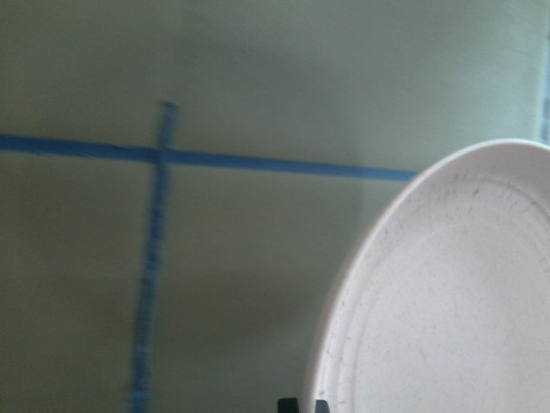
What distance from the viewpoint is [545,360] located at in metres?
0.232

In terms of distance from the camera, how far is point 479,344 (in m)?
0.222

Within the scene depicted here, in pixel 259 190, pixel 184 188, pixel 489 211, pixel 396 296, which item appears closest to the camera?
pixel 396 296

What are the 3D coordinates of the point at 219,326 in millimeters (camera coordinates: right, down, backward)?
(-41, 87, -296)

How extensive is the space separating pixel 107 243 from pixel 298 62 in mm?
195

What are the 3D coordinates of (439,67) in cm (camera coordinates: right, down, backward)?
(15.5, -13.4, -37.8)

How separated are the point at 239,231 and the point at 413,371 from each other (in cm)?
15.3

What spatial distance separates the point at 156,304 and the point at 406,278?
0.556 ft

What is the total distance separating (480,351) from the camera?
0.724 ft

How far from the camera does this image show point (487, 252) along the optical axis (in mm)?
226

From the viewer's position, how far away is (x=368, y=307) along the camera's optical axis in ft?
0.635

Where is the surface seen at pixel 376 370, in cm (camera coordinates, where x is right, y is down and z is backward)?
(4.8, 7.7, -19.1)

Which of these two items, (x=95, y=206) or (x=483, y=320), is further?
(x=95, y=206)

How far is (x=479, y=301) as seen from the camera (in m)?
0.225

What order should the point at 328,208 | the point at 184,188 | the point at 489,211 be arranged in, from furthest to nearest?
the point at 328,208, the point at 184,188, the point at 489,211

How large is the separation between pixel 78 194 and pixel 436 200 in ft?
0.713

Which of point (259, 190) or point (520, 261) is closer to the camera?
point (520, 261)

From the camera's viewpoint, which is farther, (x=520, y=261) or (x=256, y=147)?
(x=256, y=147)

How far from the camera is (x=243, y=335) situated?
0.302 metres

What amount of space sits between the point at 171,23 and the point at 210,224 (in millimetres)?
142

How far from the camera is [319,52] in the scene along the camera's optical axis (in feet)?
1.052

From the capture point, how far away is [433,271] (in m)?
0.212

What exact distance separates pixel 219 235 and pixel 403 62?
0.226 m
